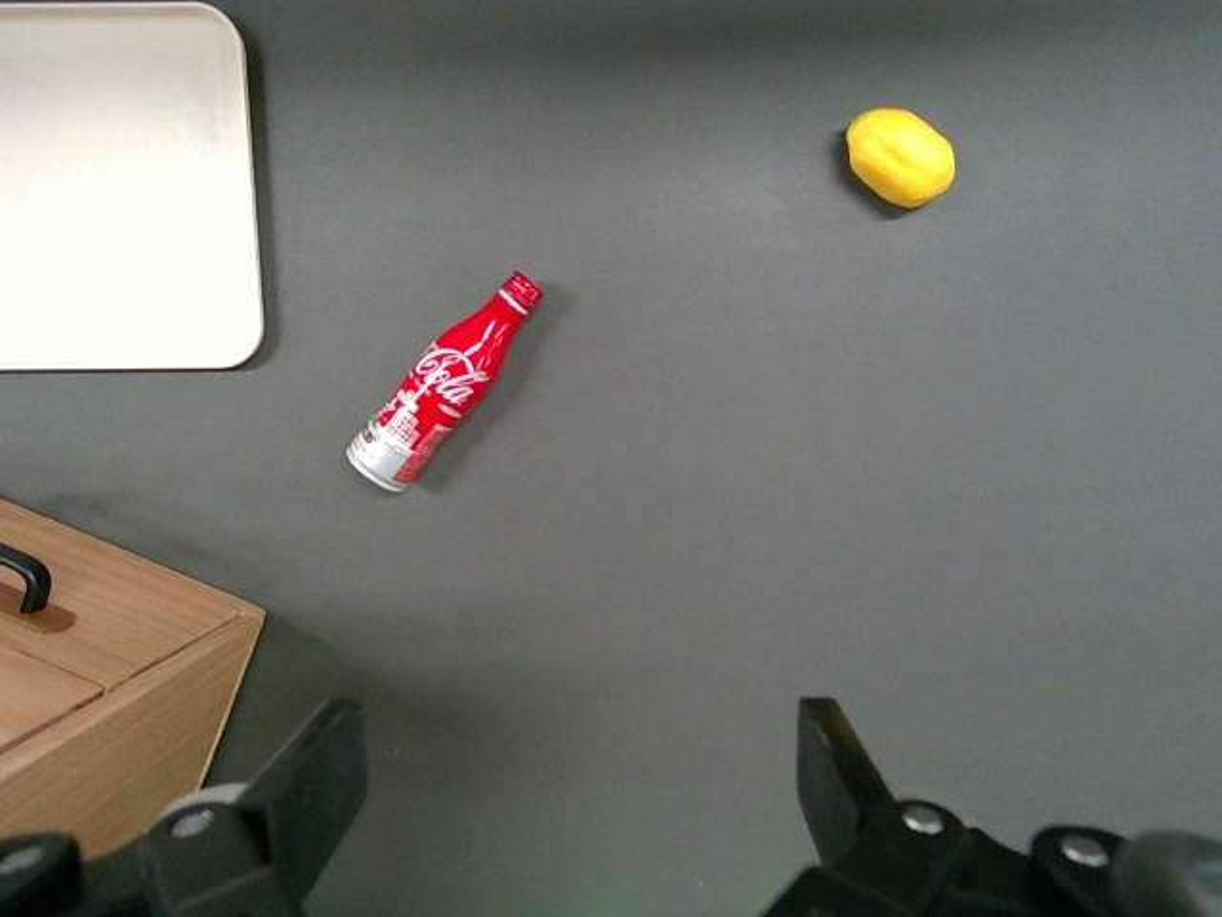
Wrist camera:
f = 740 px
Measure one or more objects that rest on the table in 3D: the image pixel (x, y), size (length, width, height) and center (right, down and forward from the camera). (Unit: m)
yellow lemon: [896, 153]; [0.078, 0.053, 0.046]; [0.205, -0.217, 0.531] m
red Coca-Cola bottle: [453, 375]; [0.185, 0.051, 0.055]; [-0.116, -0.057, 0.553] m

